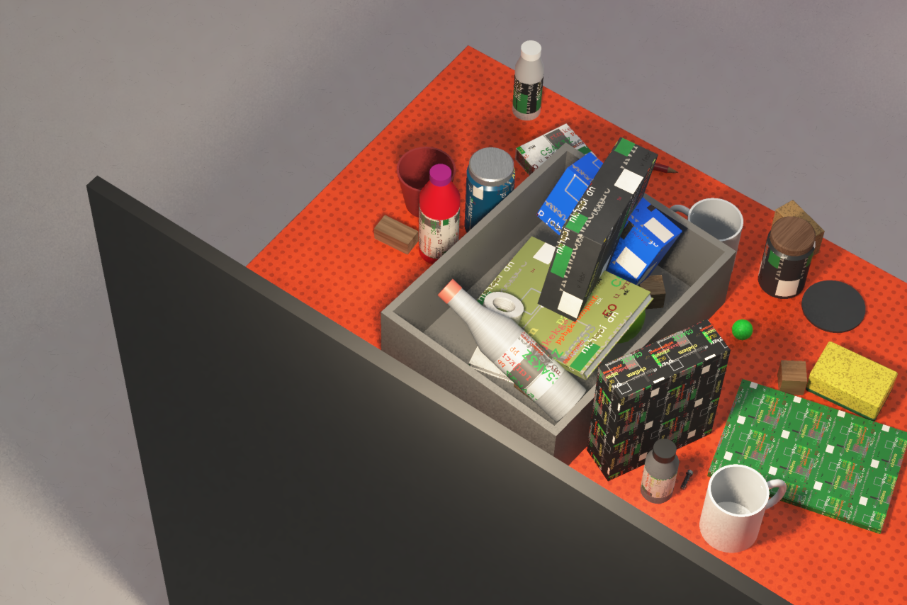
1. What's the distance from my viewpoint to the coaster at (833, 306)?
approx. 2.83 meters
2. What's the distance to the spot at (778, 500) from the camera position?
approx. 2.60 meters
3. I'd like the distance from the camera to the ball at (742, 329).
approx. 2.77 meters
4. How far is it from the bottle at (528, 82) over to the ball at (742, 329)?
approx. 0.51 meters
